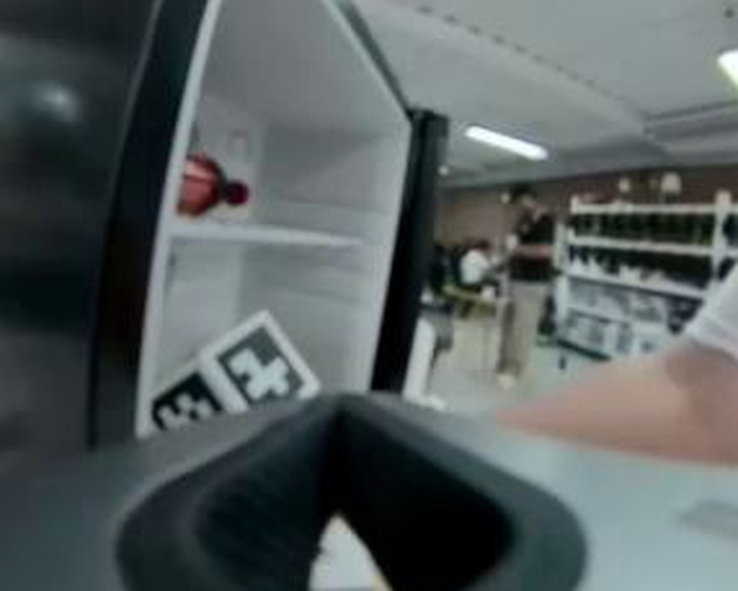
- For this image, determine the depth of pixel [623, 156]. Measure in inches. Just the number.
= 168.0
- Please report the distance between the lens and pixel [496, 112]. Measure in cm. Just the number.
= 420.4
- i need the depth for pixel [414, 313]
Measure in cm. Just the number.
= 50.6
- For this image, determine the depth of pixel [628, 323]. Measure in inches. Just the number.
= 161.2
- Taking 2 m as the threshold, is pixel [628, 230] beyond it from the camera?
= yes
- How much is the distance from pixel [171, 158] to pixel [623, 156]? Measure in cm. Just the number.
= 553.8
